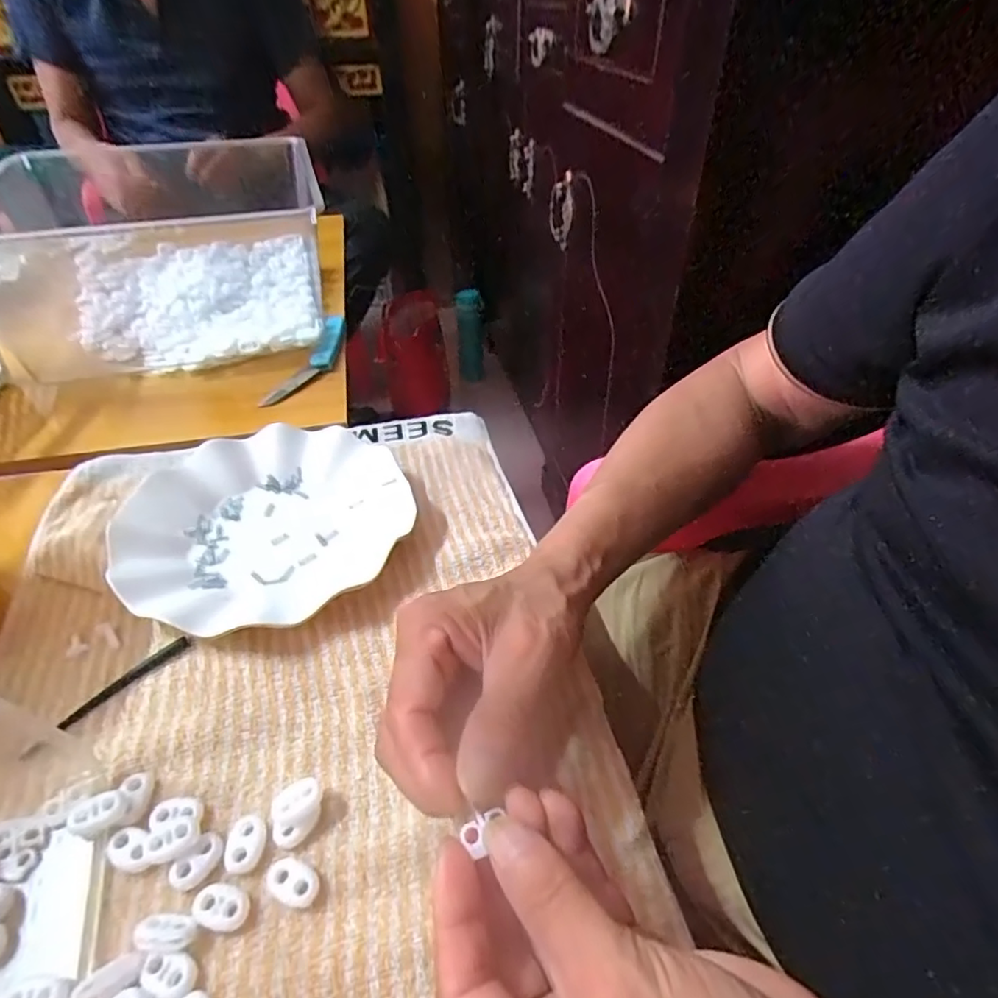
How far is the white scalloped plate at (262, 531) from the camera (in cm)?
38.9
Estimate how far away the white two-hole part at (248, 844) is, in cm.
25.3
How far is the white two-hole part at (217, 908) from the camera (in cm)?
23.7
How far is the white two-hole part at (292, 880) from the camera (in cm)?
24.5
